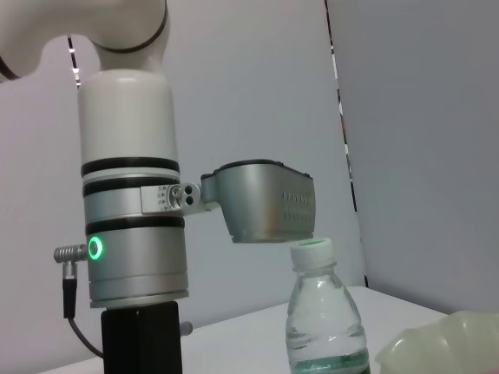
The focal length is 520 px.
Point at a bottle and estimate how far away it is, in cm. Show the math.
Position in the image: (325, 331)
Edges: (287, 336), (361, 324)
Size in the image = √((361 - 287)² + (336 - 324)²) = 75 px
Physical size ≈ 5.5 cm
Depth = focal length × physical size / size in the image = 520 × 5.5 / 75 = 38.1 cm
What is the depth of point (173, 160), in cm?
33.5
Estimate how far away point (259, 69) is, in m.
0.83
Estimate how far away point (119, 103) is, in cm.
31.8
